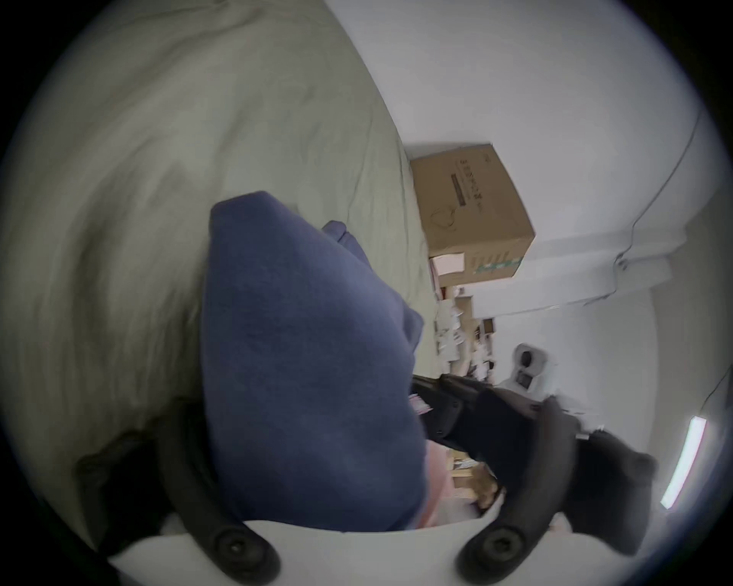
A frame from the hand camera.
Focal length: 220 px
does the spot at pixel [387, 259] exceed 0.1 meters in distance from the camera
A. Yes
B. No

A. Yes

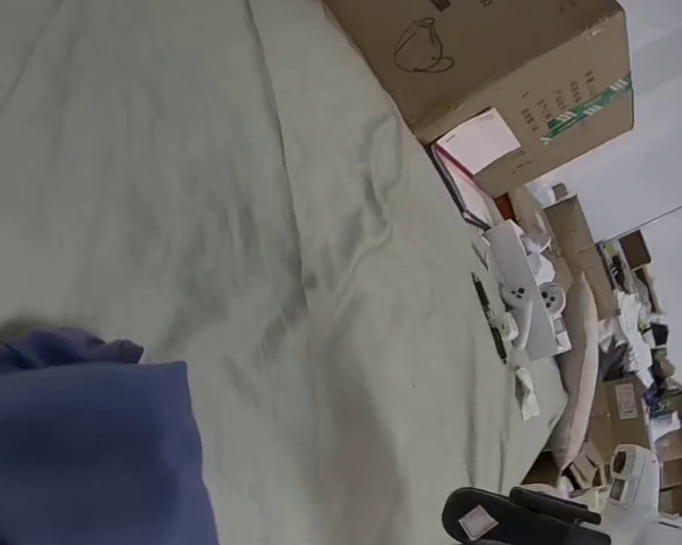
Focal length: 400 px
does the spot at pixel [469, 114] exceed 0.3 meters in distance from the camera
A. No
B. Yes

B. Yes

